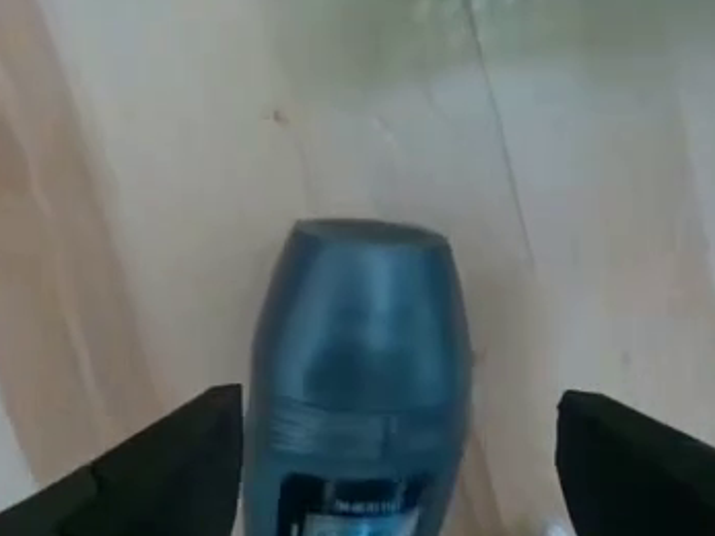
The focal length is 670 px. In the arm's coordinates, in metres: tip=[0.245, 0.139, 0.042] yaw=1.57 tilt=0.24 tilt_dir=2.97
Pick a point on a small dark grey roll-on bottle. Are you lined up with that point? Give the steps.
Small dark grey roll-on bottle: at (357, 417)
Spot straight below the gripper: (388, 382)
Error right in the image ~ -0.005 m
Error up in the image ~ -0.006 m
Image right, in the arm's axes = (cos(yaw), sin(yaw)) = (cos(1.57), sin(1.57)) = (0.001, 1.000)
Image up, in the arm's axes = (-sin(yaw), cos(yaw)) = (-1.000, 0.001)
Move = error right * image right + error up * image up = -0.005 * (0.001, 1.000) + (-0.006) * (-1.000, 0.001) = (0.006, -0.005) m
New position = tip + move = (0.245, 0.139) + (0.006, -0.005) = (0.251, 0.134) m
Length of the move = sqrt(0.006**2 + (-0.005)**2) = 0.008 m
Lined up (within 0.02 m)? 0.008 < 0.02, so yes
